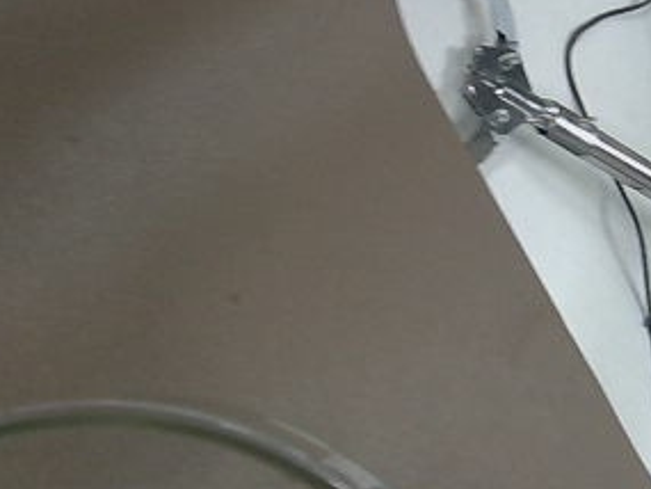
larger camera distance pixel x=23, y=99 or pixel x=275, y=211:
pixel x=275, y=211
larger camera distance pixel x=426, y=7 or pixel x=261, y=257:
pixel x=426, y=7
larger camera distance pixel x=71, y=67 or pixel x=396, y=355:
pixel x=396, y=355
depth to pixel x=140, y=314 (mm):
277
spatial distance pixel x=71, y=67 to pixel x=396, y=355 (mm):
127
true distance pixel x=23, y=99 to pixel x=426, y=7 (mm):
307
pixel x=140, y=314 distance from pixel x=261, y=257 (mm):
42
